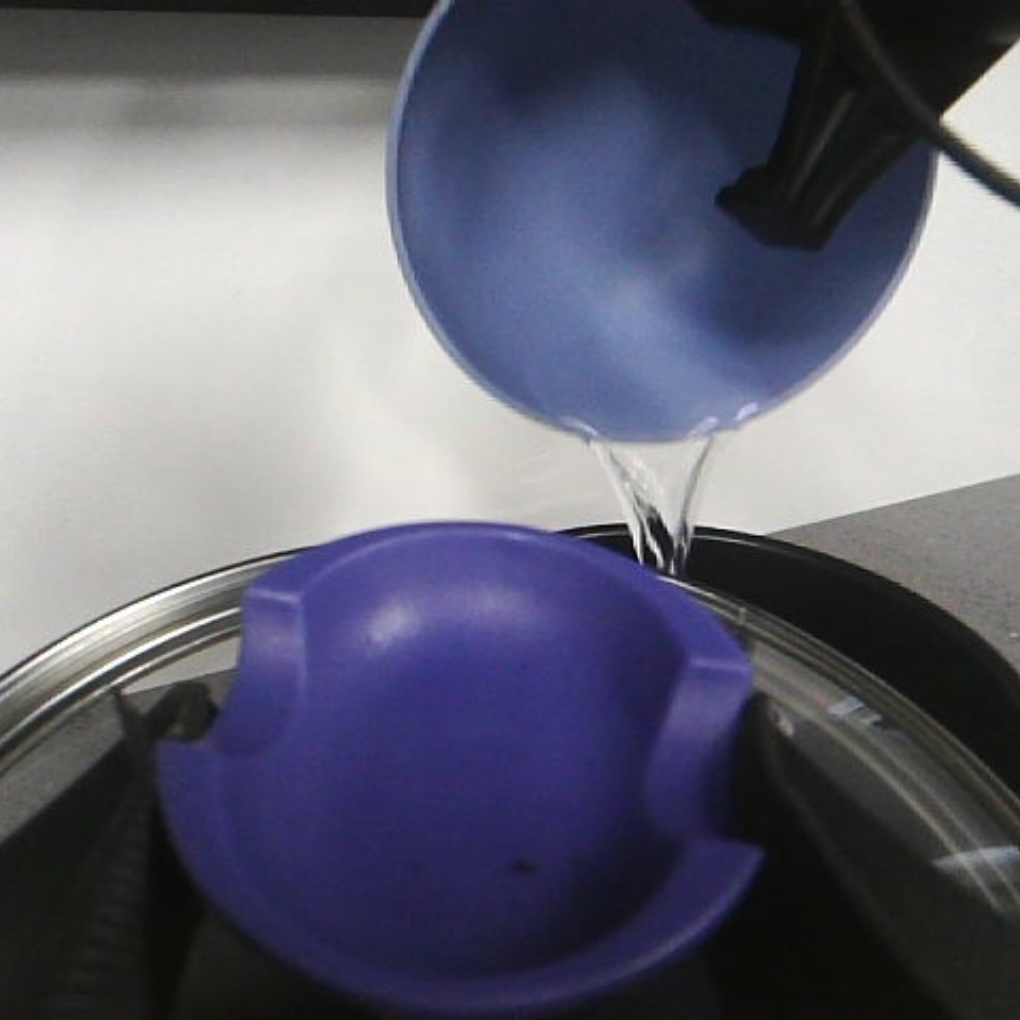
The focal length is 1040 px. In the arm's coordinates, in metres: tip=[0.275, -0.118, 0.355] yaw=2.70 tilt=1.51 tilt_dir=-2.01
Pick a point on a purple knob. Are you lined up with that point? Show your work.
Purple knob: at (462, 768)
Where the gripper would land if it went straight down: (458, 765)
Gap right in the picture ≈ 0.001 m
Gap up in the picture ≈ -0.004 m
Picture right, in the arm's axes = (cos(yaw), sin(yaw)) = (cos(2.70), sin(2.70)) = (-0.904, 0.427)
Picture up, in the arm's axes = (-sin(yaw), cos(yaw)) = (-0.427, -0.904)
Move = gap right × picture right + gap up × picture up = 0.001 × (-0.904, 0.427) + (-0.004) × (-0.427, -0.904) = (0.001, 0.004) m
Target = tip + move = (0.275, -0.118) + (0.001, 0.004) = (0.276, -0.114) m
Distance to move = √(0.001² + 0.004²) = 0.004 m
Lined up (within 0.02 m)? 0.004 < 0.02, so yes
